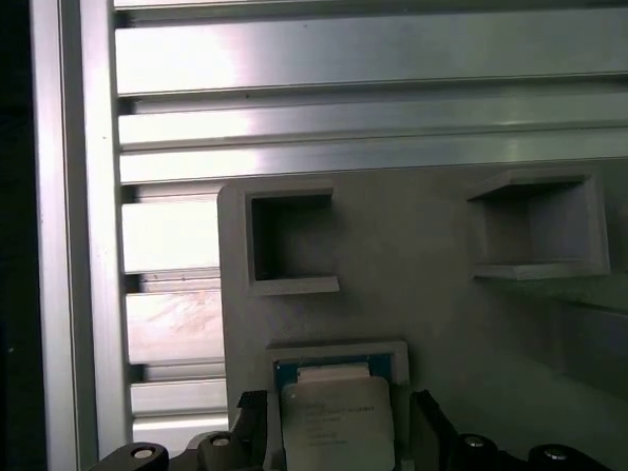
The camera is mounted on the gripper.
sensor-to-spot at pixel (569, 329) distance	0.172 meters
sensor-to-spot at pixel (375, 369) distance	0.166 meters
sensor-to-spot at pixel (317, 33) distance	0.191 meters
sensor-to-spot at pixel (55, 392) distance	0.180 meters
